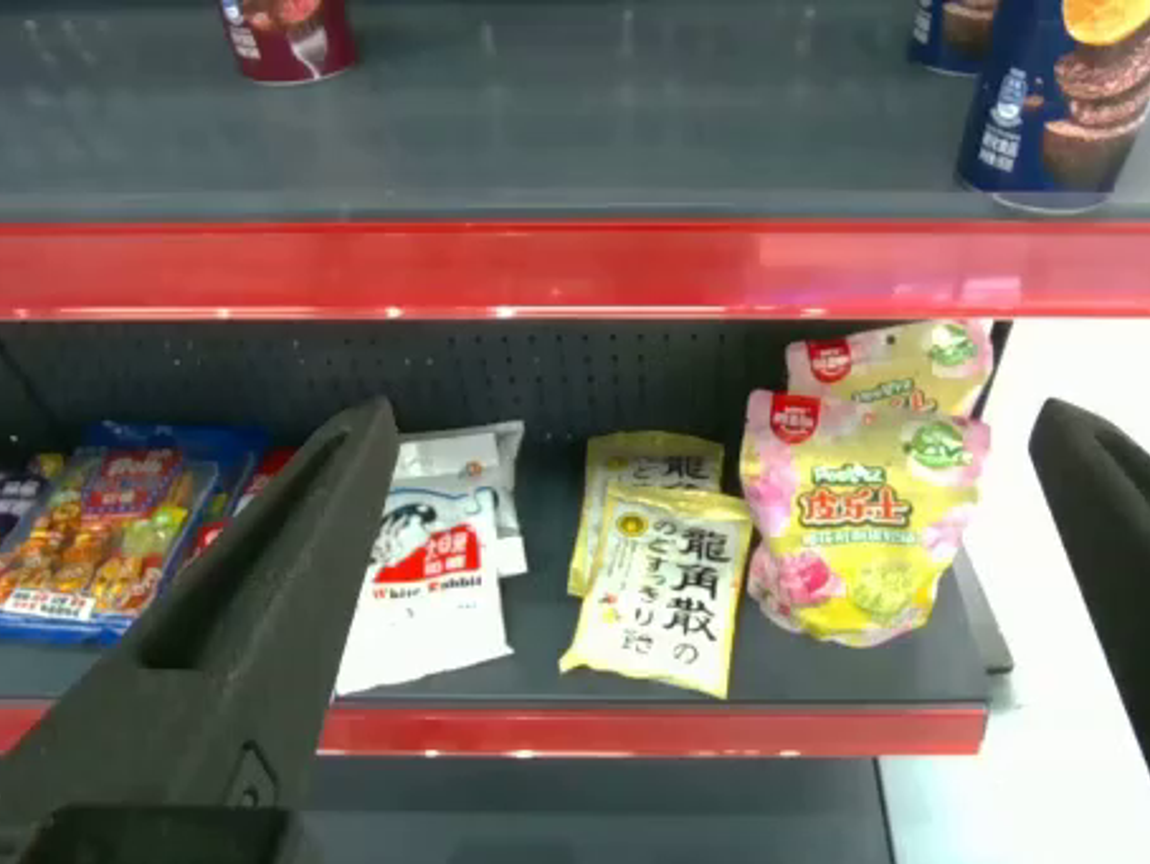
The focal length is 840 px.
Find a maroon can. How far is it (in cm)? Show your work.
Location: (290, 39)
Edges: (231, 41), (353, 41)
Size in pixels = 353 - 231 = 122 px
True size: about 6.1 cm
Distance from the camera = focal length * true size / size in pixels = 840 * 6.1 / 122 = 42.0 cm
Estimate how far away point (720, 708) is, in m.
0.651
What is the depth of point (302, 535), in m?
0.095
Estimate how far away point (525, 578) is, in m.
0.725
